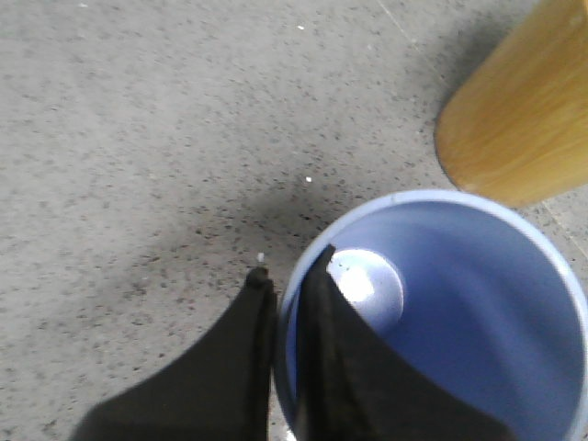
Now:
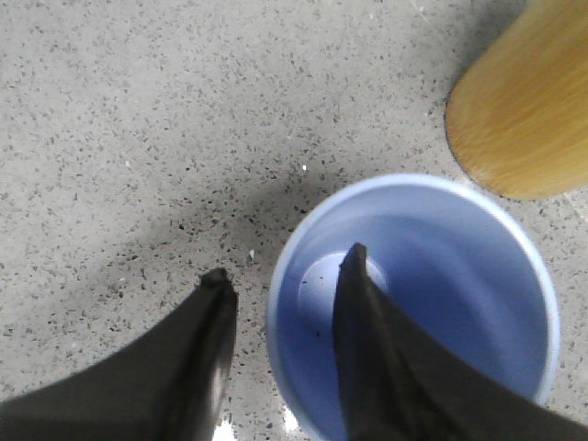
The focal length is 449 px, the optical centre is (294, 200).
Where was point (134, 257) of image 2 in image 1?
[156, 259]
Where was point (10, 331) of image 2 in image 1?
[44, 324]
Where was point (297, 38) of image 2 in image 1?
[303, 66]
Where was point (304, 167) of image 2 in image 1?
[309, 179]
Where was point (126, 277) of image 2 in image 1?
[149, 276]
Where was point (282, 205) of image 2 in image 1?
[288, 212]
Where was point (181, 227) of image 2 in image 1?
[199, 232]
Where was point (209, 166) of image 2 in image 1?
[224, 178]
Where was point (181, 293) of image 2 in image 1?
[197, 291]
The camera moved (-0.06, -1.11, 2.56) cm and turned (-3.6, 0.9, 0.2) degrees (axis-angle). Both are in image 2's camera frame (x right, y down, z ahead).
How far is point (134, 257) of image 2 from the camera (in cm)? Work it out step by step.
Match in image 1: (156, 259)
Lens distortion: small
Corrected for the turn = (156, 259) rotated by (3.6, -0.9, -0.2) degrees = (149, 231)
Shift in y = 231 - 257 = -26 px
Pixels from centre = 231 - 200 = 31 px
Depth = (focal length × move down - pixels from centre × move ahead) / shift = (449 × (-1.11) - 31 × 2.56) / (-26) = (-498.39 - 79.36) / (-26) = -577.75 / (-26) = 22.2 cm
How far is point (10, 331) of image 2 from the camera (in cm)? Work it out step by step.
Match in image 1: (44, 324)
Lens distortion: small
Corrected for the turn = (44, 324) rotated by (3.6, -0.9, -0.2) degrees = (39, 296)
Shift in y = 296 - 331 = -35 px
Pixels from centre = 296 - 200 = 96 px
Depth = (focal length × move down - pixels from centre × move ahead) / shift = (449 × (-1.11) - 96 × 2.56) / (-35) = (-498.39 - 245.76) / (-35) = -744.15 / (-35) = 21.3 cm
